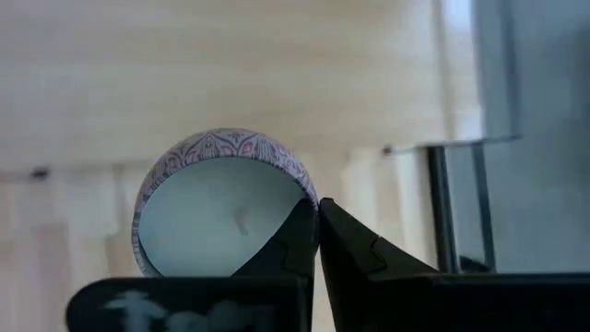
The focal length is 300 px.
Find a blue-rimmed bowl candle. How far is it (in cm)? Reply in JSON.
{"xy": [226, 183], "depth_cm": 10.7}
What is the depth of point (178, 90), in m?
0.195
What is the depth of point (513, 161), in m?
0.956
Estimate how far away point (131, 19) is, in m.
0.187
